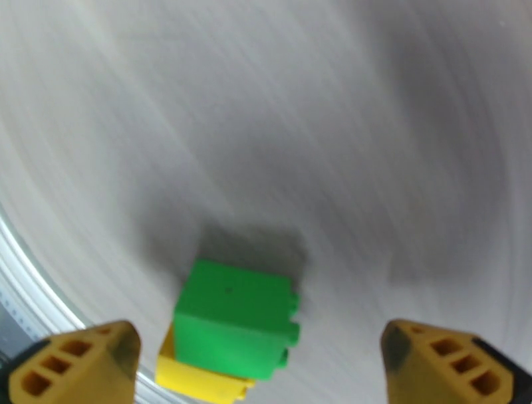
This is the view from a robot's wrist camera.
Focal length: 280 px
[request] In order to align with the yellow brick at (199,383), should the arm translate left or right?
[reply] left
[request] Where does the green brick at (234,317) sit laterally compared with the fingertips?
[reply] 1.2 cm to the left
